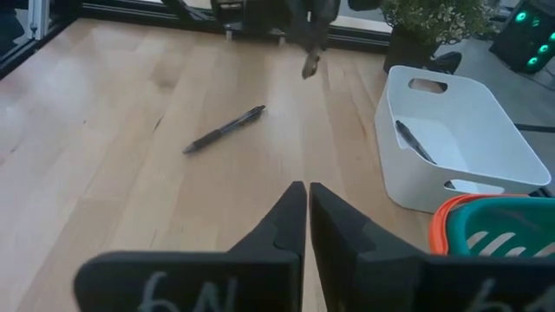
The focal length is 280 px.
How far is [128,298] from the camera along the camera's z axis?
0.037 m

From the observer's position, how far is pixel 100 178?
11.62 inches

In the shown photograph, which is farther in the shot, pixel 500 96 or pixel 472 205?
pixel 500 96

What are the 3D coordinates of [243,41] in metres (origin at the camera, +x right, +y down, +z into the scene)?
(-0.067, -0.224, 0.552)

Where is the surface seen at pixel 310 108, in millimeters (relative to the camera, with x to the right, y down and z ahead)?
(51, -71, 430)

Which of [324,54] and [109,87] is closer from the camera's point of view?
[109,87]

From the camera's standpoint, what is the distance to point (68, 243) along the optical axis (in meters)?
0.246

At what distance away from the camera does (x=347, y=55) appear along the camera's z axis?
56.5 centimetres

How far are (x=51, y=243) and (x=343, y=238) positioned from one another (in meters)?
0.283

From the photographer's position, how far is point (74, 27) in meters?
0.504

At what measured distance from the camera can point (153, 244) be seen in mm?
255

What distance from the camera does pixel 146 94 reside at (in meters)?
0.401

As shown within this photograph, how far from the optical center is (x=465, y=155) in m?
0.389

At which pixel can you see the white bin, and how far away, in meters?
[414,140], 0.398 meters

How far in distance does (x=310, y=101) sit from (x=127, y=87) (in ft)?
0.888

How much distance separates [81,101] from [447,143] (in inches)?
20.31

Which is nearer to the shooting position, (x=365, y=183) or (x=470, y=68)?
(x=365, y=183)

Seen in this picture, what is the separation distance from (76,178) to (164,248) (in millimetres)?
128
